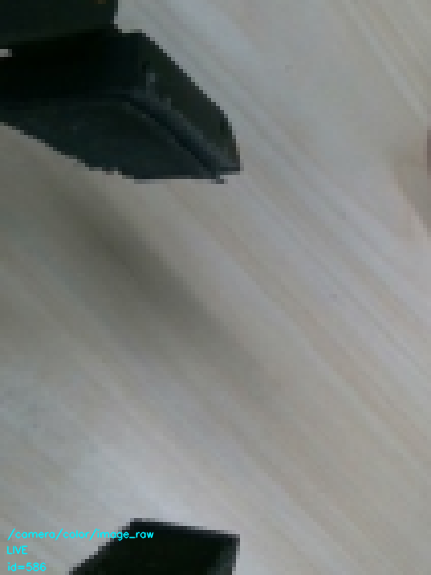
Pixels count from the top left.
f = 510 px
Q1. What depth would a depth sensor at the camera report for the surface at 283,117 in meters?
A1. 0.154 metres.

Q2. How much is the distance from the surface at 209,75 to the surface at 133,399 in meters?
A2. 0.099 metres.

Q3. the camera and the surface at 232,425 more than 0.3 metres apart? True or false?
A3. False.

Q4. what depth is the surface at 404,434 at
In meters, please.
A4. 0.169 metres.

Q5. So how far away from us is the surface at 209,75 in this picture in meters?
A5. 0.150 metres.

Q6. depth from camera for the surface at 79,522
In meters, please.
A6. 0.154 metres.

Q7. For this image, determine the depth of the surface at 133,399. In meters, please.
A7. 0.154 metres.

